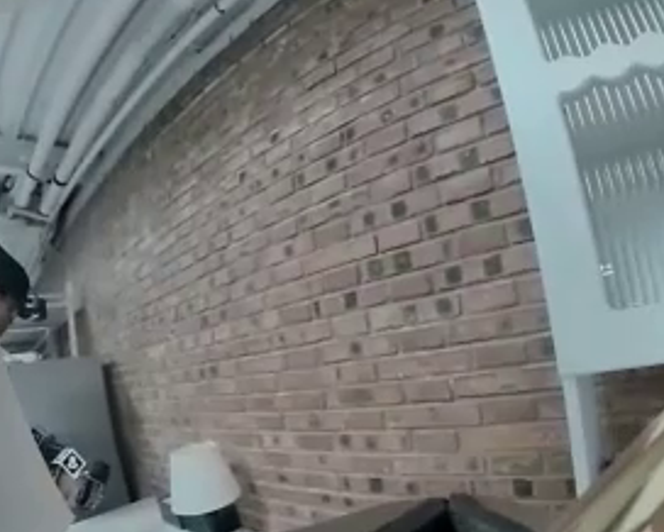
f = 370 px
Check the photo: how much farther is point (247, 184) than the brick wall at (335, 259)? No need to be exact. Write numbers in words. Twenty-seven centimetres
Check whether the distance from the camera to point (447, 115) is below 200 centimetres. Yes
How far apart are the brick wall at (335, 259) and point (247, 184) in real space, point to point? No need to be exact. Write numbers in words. Forty-six centimetres
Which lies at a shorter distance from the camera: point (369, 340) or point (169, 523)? Point (369, 340)
